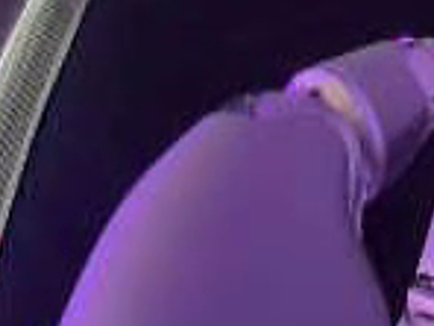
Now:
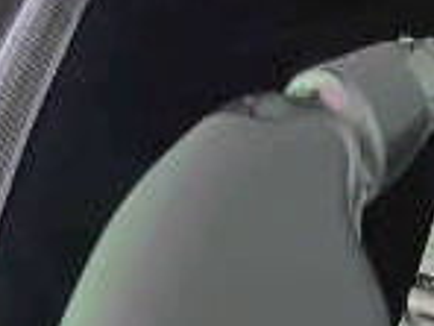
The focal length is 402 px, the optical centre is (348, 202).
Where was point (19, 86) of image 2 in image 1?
[21, 87]
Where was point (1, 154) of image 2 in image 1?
[6, 154]
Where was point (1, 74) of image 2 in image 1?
[4, 76]
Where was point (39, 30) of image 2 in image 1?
[40, 31]
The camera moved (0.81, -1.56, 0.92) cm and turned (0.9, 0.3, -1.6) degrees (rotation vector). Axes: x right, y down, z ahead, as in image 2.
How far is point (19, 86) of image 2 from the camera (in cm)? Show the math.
In image 1: (21, 87)
Lens distortion: too large to triangulate
Depth by eye ≈ 119.5 cm
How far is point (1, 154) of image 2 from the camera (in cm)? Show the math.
In image 1: (6, 154)
Lens distortion: too large to triangulate
Depth by eye ≈ 110.5 cm
